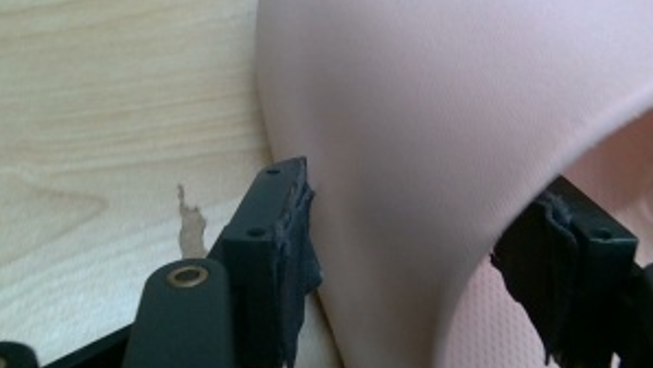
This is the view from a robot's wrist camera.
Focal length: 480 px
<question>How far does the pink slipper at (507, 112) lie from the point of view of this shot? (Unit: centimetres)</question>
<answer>Close to 7.9 cm.</answer>
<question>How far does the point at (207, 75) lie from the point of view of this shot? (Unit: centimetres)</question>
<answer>Close to 14.9 cm.</answer>
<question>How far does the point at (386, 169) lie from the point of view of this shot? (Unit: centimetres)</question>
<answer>Close to 8.3 cm.</answer>
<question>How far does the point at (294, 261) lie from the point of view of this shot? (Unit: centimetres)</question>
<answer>Close to 8.5 cm.</answer>
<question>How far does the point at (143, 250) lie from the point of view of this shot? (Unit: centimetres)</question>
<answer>Close to 12.6 cm.</answer>
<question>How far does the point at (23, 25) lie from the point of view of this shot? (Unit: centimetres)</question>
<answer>Close to 14.5 cm.</answer>
